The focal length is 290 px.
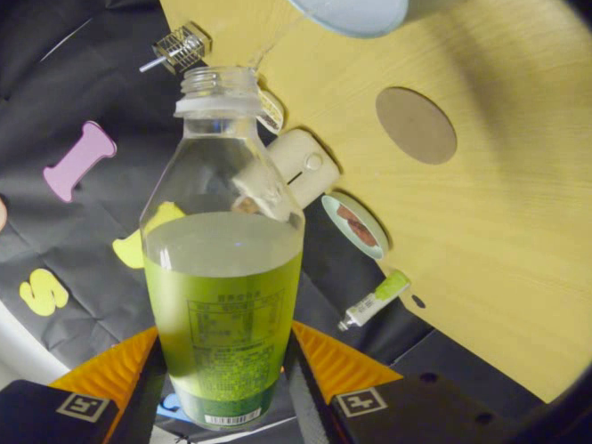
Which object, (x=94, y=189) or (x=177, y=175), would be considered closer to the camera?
(x=177, y=175)

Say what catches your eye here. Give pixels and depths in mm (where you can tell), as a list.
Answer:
- juice bottle (223, 273): 85 mm
- wooden tabletop (521, 254)
- round coaster (416, 125): 307 mm

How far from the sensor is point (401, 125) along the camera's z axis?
0.332 metres

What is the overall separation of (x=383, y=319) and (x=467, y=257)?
58.5cm

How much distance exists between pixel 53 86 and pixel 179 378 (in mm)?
1050

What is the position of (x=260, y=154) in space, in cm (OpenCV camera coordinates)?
(-1.2, -2.8, 10.0)

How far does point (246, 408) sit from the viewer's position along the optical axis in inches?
4.43

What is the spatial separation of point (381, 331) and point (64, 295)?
1149mm

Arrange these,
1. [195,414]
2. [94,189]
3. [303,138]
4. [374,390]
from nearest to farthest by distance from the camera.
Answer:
[374,390]
[195,414]
[303,138]
[94,189]

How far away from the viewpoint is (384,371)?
9.3cm

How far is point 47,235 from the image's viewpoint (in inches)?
27.34

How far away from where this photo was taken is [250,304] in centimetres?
9.1

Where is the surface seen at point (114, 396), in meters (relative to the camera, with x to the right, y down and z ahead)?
(-0.054, 0.070, 0.063)

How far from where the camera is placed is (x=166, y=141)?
712mm

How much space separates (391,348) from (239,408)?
1.007 metres

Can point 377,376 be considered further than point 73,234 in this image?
No

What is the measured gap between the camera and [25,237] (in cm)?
67.5

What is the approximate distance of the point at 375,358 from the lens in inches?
36.53
